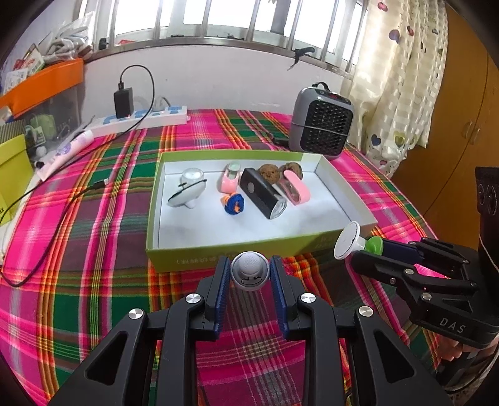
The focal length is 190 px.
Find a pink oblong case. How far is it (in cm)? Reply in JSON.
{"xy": [296, 187], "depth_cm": 23.0}
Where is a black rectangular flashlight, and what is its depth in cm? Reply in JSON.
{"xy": [264, 196], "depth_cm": 20.9}
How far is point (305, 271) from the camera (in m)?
0.17
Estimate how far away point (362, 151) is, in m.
0.71
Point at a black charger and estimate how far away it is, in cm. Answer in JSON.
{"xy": [123, 103], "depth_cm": 30.4}
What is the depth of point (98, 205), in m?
0.18
